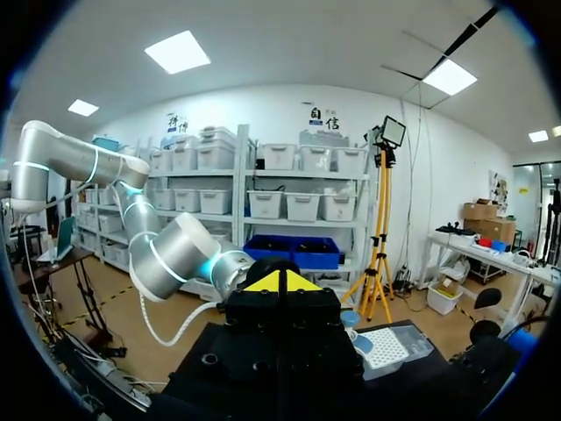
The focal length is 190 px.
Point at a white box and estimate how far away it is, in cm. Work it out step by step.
Location: (264, 202)
Opposite edges: (250, 204), (280, 205)
Apparent size = √((280 − 250)² + (205 − 204)²) = 30 px
Real size ≈ 25.1 cm
Depth = focal length × real size ÷ apparent size = 190 × 25.1 ÷ 30 = 159.0 cm
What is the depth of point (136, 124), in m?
2.188
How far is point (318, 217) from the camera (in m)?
1.636
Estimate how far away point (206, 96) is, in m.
2.102
